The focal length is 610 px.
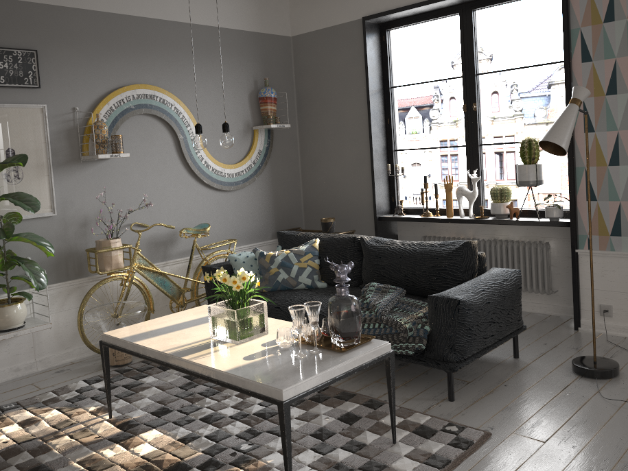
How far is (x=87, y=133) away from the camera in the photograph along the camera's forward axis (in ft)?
14.8

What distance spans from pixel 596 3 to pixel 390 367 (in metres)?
2.98

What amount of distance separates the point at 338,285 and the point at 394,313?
3.00 ft

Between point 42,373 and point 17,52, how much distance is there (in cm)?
226

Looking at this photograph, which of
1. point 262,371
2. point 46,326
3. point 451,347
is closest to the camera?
point 262,371

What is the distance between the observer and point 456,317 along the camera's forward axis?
3.35m

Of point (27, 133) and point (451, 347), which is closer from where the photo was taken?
point (451, 347)

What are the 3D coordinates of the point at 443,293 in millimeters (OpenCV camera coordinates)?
(725, 324, 3432)

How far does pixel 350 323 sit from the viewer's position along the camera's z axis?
2.84 m

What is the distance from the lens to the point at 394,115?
5651 millimetres

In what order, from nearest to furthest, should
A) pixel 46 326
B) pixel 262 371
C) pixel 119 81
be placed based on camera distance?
pixel 262 371 < pixel 46 326 < pixel 119 81

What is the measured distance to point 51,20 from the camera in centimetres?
430

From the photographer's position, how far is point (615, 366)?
3.63 meters

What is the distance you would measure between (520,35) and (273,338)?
120 feet

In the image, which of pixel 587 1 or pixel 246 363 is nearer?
pixel 246 363

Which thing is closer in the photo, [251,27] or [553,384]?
[553,384]

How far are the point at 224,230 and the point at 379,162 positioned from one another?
5.13ft

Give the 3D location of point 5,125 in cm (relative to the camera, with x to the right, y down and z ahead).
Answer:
(-212, -75, 411)

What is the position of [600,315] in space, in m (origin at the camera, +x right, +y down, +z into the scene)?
(2.05, 0.57, 4.41)

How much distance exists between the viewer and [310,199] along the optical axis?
6216 mm

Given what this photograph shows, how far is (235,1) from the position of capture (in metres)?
5.52

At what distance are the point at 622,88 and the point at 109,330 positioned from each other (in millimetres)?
3873

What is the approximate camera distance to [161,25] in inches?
196
